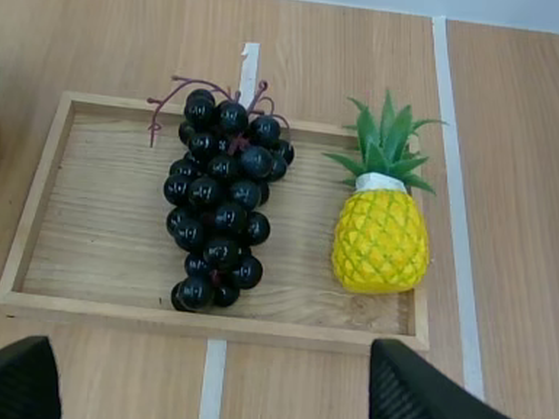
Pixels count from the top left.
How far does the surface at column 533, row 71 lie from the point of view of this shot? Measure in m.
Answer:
0.488 meters
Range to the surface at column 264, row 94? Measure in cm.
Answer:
44.8 centimeters
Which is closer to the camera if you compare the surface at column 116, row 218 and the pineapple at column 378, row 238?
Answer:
The pineapple at column 378, row 238
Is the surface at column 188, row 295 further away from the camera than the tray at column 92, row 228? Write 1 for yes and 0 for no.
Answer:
0
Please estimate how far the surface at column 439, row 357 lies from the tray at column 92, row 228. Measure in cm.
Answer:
24.2 centimeters
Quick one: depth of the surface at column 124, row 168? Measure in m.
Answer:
0.394 meters
